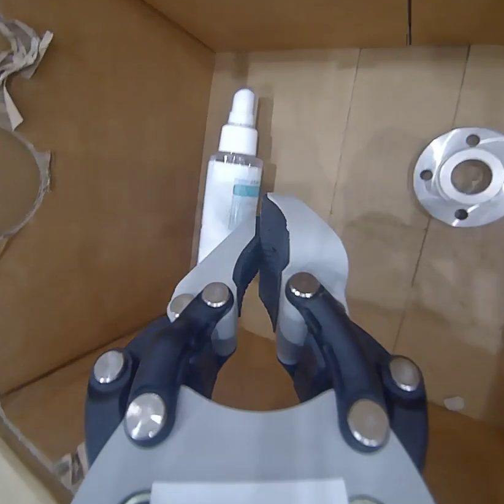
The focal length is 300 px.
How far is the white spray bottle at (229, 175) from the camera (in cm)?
20.2
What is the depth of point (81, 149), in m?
0.156
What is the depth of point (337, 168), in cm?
19.7
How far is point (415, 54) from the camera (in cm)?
17.1
